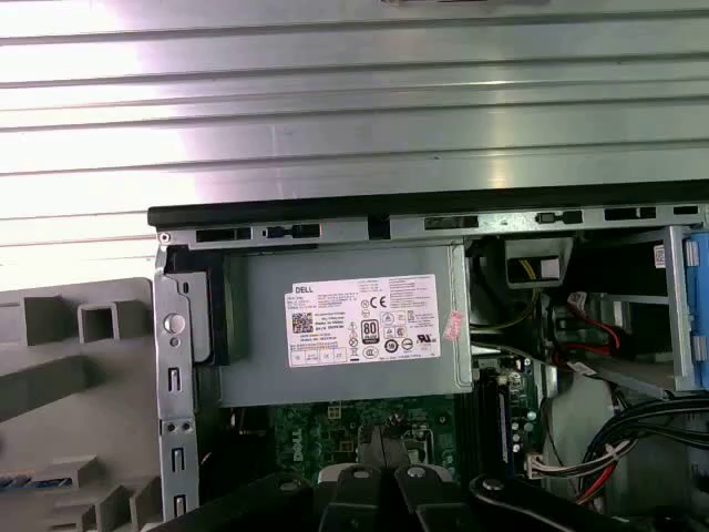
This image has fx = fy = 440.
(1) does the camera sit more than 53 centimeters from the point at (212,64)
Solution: No.
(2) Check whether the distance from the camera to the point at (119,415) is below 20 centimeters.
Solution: No.
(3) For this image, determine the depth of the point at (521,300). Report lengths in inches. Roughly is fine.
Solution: Approximately 15 inches.
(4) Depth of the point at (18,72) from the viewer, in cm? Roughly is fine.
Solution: Approximately 38 centimeters.
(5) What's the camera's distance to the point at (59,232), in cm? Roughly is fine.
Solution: Approximately 38 centimeters.
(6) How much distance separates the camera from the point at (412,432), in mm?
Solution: Approximately 360 millimeters.
